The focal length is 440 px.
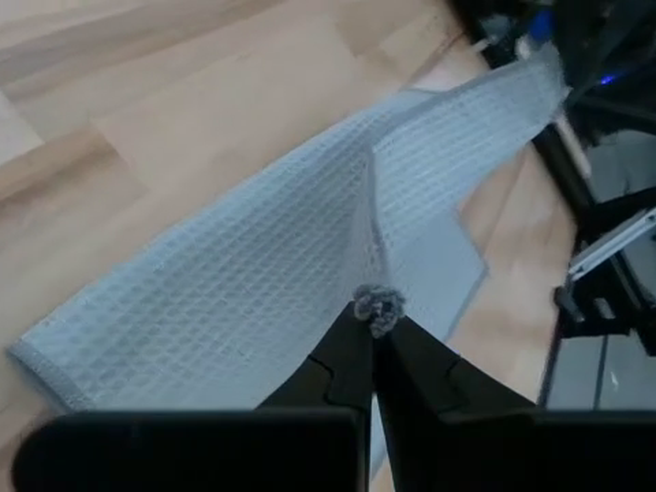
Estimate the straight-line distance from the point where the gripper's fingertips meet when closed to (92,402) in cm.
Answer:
14.8

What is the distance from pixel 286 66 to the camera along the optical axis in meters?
0.329

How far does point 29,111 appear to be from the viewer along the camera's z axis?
0.678 ft

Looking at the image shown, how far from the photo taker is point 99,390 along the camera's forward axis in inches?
7.68

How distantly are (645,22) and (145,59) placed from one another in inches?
12.72

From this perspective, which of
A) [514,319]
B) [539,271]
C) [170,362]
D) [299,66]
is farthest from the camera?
[539,271]

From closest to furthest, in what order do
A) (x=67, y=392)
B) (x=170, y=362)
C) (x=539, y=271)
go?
(x=67, y=392), (x=170, y=362), (x=539, y=271)

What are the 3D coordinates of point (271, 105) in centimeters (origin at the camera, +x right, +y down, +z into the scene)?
(-3.9, -9.7, 30.9)

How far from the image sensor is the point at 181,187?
24.8 cm

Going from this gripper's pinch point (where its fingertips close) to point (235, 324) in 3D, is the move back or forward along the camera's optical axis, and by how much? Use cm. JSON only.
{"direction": "forward", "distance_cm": 13.3}

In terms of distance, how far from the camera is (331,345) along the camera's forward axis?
0.262 ft

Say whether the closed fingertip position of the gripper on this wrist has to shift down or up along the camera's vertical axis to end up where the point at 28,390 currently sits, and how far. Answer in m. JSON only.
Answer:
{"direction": "down", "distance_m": 0.039}

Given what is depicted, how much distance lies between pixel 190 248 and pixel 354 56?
243 mm

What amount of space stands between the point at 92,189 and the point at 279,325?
0.403 ft

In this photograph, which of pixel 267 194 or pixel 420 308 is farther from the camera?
pixel 420 308

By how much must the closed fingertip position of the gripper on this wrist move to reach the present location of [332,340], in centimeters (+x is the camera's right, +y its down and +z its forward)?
(-1.0, -0.3, -2.7)

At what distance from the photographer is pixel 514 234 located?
50.7 cm

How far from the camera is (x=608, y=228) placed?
2.040 ft

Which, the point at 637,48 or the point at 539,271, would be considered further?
the point at 539,271

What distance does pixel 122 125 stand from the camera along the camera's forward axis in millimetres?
235

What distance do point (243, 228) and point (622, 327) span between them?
691 mm

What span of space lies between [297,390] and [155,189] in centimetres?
20.1

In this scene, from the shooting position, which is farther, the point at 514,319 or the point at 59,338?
the point at 514,319

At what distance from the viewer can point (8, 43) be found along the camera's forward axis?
0.685 feet

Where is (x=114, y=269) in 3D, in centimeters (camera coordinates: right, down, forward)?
(-10.3, 1.2, 21.4)

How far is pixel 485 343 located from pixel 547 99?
221 mm

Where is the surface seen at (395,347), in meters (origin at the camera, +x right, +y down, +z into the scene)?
(0.012, 0.018, 0.079)
